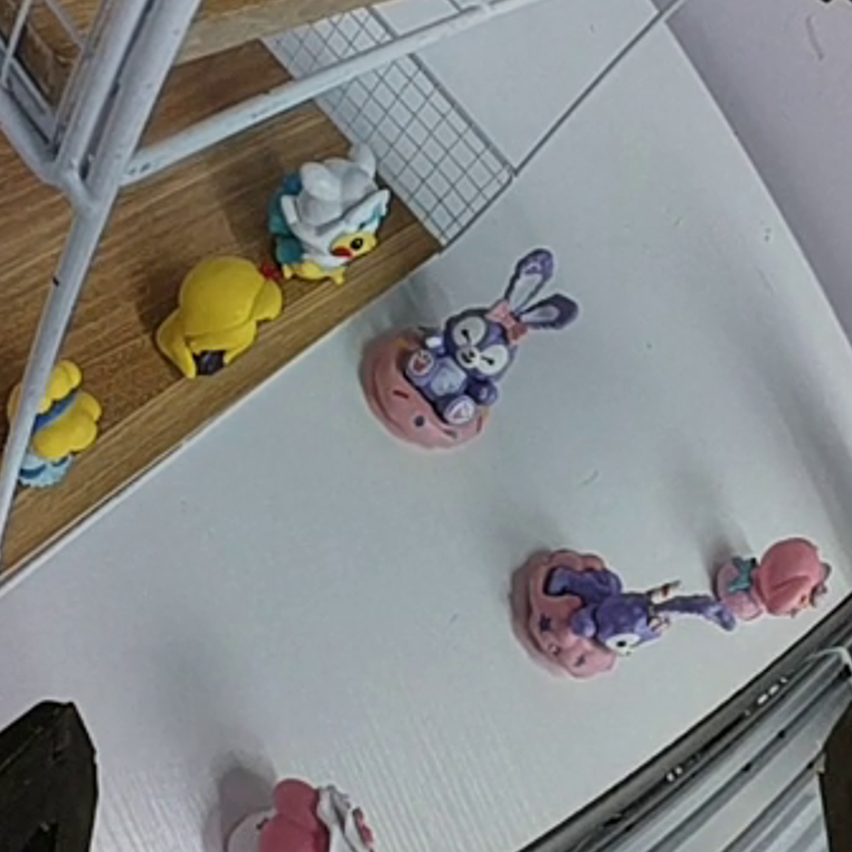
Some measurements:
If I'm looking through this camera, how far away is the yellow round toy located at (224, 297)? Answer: Its depth is about 31.2 centimeters.
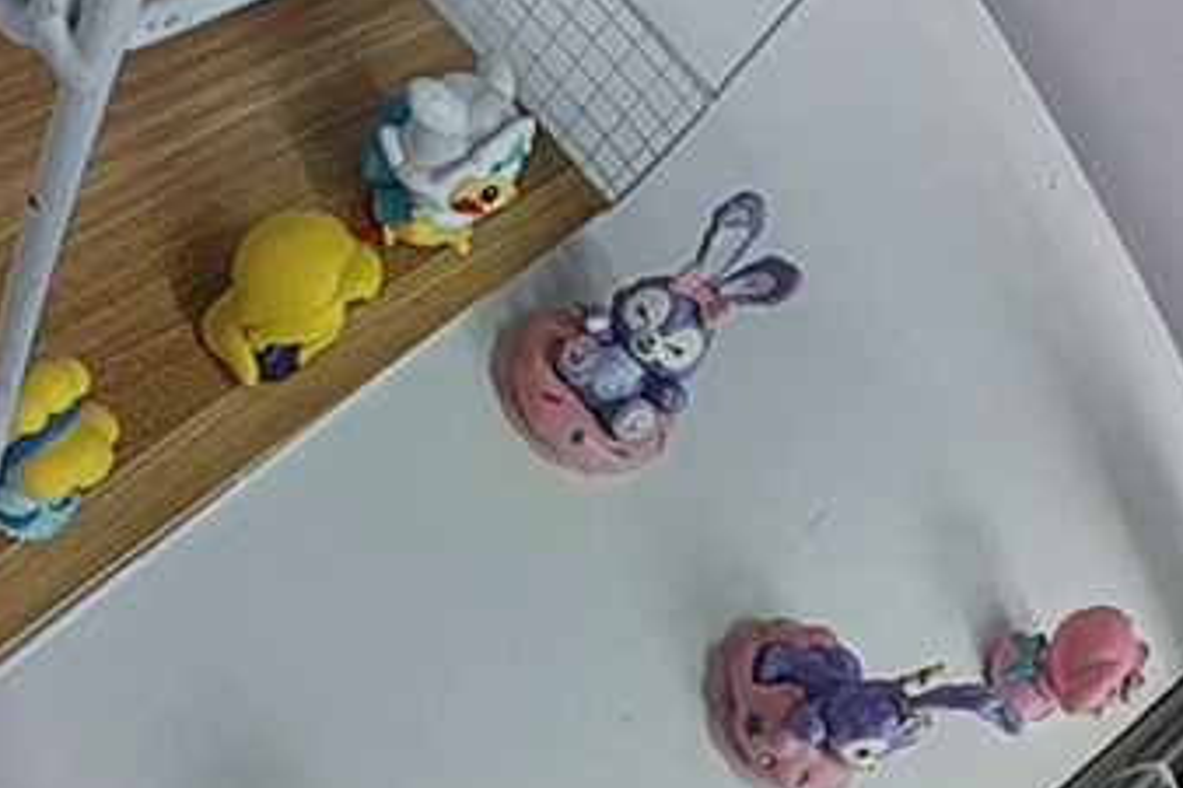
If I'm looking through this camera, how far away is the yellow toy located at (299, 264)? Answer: Its depth is about 30.3 centimeters.
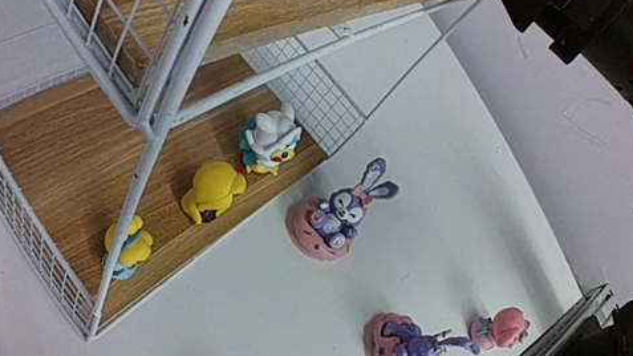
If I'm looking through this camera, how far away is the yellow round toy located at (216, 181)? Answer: Its depth is about 31.7 centimeters.
